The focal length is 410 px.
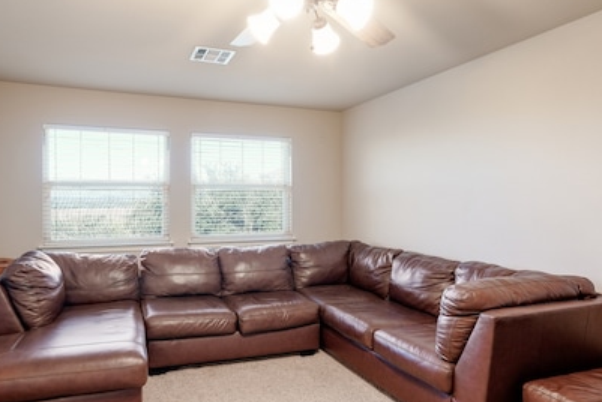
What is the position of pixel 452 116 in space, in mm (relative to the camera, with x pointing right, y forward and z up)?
(1327, 3793, 755)

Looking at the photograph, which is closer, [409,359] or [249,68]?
[409,359]

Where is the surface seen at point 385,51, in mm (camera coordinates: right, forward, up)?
(651, 3352, 1191)

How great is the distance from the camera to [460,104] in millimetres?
3717

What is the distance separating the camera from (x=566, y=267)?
9.57 feet

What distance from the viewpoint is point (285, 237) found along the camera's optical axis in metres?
5.16

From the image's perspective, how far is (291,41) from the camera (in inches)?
120

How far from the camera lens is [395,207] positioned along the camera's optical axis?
14.8ft

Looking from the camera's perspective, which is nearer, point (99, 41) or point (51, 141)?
point (99, 41)

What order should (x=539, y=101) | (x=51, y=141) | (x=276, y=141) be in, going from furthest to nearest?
(x=276, y=141) → (x=51, y=141) → (x=539, y=101)

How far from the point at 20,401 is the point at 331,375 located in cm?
210

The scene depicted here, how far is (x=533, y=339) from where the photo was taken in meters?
2.24

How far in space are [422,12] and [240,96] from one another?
2414mm

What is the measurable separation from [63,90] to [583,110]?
447 cm

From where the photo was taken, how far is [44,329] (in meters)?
2.62

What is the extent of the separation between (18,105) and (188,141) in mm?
1705

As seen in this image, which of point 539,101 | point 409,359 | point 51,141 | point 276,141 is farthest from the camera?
point 276,141

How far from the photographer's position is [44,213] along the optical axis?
398 centimetres

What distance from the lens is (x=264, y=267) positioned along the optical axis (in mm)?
4078

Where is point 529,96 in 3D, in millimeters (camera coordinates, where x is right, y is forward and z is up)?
(1645, 3160, 762)

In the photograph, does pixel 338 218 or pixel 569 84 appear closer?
pixel 569 84

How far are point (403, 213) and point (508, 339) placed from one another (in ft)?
7.52

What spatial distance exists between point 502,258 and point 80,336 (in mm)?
3113
